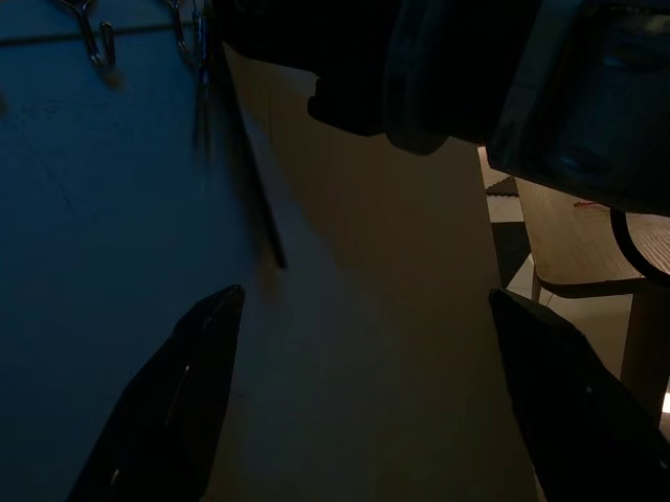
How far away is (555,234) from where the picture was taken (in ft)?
1.553

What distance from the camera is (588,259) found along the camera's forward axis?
450 mm

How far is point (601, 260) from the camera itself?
1.463 feet

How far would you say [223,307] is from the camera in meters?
0.094

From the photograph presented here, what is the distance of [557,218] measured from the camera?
48.5cm

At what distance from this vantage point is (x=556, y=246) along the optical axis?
0.465m

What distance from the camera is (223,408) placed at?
0.096m

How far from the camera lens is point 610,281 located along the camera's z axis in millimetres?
434

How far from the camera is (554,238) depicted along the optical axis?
0.470m
